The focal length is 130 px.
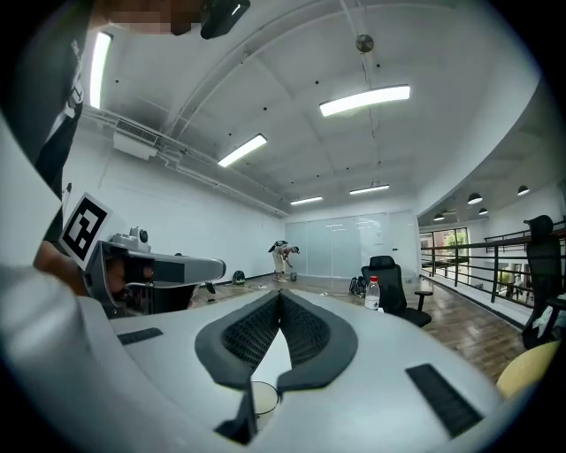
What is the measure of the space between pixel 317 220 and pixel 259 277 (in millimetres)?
3706

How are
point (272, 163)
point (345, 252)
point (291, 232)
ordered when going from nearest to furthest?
point (272, 163) < point (345, 252) < point (291, 232)

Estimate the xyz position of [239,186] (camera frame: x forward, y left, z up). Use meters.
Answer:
(4.625, 1.478, 1.414)

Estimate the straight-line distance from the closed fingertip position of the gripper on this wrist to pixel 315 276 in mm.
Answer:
6195

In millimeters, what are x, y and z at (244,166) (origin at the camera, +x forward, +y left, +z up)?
(4528, 1285, 2117)

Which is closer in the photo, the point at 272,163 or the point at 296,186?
the point at 272,163

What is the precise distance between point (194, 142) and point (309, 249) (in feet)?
19.667

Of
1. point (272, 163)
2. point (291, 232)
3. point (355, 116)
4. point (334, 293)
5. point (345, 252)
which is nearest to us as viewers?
point (355, 116)

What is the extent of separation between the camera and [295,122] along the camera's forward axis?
2675 millimetres

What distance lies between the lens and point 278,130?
2.932 metres

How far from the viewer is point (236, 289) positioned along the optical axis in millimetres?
3658

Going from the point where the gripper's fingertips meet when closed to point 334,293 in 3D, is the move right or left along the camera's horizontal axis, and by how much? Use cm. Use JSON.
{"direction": "right", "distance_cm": 153.3}

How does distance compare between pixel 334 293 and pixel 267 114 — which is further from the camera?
pixel 334 293

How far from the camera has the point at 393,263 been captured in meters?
1.392

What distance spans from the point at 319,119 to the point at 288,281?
5.125 m

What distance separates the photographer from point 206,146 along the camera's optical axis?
10.773 feet

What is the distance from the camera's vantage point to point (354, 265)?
487.3 centimetres

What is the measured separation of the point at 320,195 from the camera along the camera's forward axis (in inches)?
247.13

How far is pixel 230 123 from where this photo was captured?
2614 millimetres

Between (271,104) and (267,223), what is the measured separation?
15.338 feet

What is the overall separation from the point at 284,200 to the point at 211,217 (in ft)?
10.106

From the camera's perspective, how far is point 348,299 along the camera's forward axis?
278.6 centimetres

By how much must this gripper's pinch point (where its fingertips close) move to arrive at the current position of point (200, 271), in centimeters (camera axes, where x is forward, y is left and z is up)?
(0.8, 7.0, 0.9)

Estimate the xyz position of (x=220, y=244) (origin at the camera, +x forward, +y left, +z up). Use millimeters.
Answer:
(4188, 1963, -637)

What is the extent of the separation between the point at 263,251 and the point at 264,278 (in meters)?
1.142

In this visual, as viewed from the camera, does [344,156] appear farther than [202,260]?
Yes

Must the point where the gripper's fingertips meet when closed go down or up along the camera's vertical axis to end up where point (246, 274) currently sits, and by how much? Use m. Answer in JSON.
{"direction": "down", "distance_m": 1.850}
